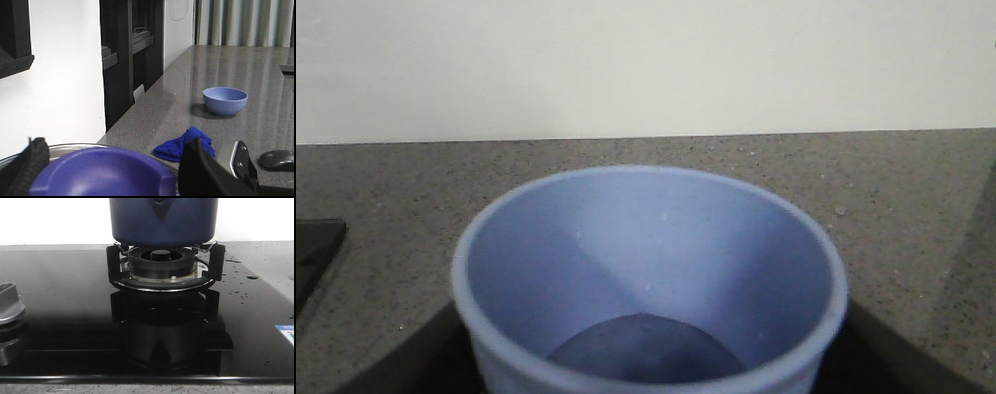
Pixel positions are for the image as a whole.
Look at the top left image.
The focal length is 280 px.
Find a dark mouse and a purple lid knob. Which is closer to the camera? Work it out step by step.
Dark mouse: at (278, 158), depth ≈ 68.3 cm
Purple lid knob: at (105, 188), depth ≈ 10.9 cm
Comparison: 10.9 < 68.3
Closer: purple lid knob
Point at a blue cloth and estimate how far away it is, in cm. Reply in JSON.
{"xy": [179, 145], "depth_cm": 77.2}
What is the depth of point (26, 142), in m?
0.535
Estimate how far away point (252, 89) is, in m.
1.291
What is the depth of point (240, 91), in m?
1.029
